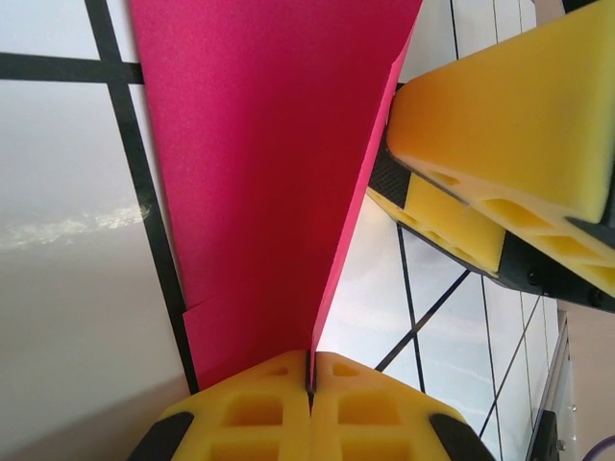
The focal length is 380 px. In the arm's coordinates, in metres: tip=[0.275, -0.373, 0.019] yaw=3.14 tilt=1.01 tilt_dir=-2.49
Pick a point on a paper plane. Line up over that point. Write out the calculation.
Paper plane: pixel (259, 163)
Spot straight below the gripper: (281, 364)
Error right in the picture ≈ -0.018 m
Error up in the picture ≈ 0.049 m
Picture right, in the arm's axes = (cos(yaw), sin(yaw)) = (cos(3.14), sin(3.14)) = (-1.000, 0.002)
Picture up, in the arm's axes = (-sin(yaw), cos(yaw)) = (-0.002, -1.000)
Move = error right · picture right + error up · picture up = -0.018 · (-1.000, 0.002) + 0.049 · (-0.002, -1.000) = (0.018, -0.049) m
Goal = tip + move = (0.275, -0.373) + (0.018, -0.049) = (0.293, -0.422) m
Distance to move = √(0.018² + (-0.049)²) = 0.052 m
Lined up to begin with (within 0.02 m)? 0.052 ≥ 0.02, so no
